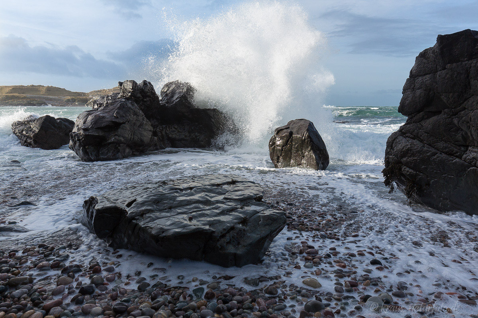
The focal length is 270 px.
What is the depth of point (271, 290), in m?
2.314
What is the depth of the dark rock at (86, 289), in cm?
226.2
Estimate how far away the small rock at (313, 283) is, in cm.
241.8
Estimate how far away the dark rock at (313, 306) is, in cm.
209.0
